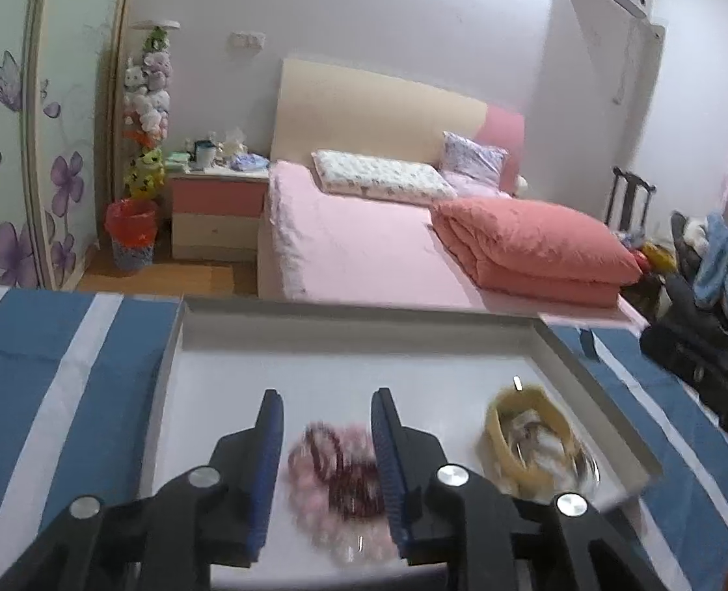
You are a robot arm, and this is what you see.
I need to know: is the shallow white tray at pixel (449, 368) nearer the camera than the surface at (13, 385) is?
No
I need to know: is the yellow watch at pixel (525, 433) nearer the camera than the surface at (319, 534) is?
No
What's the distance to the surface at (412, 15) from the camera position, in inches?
69.4 inches
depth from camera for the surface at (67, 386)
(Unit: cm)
20.7 centimetres
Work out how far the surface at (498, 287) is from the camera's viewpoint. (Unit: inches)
47.6 inches
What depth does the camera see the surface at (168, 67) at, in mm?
1486 millimetres
